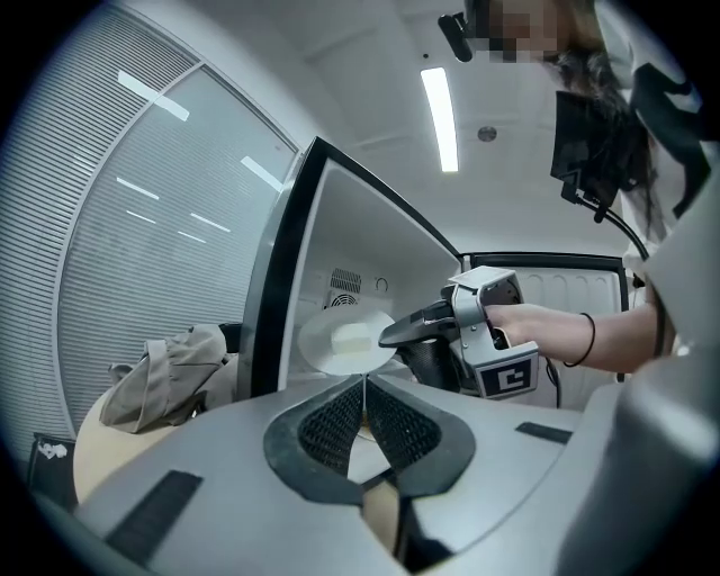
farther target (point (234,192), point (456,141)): Point (456,141)
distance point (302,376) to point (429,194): 3.36 meters
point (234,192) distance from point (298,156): 0.75 meters
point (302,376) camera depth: 0.18 meters
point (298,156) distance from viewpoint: 1.30 meters
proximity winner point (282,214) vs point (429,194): Point (282,214)
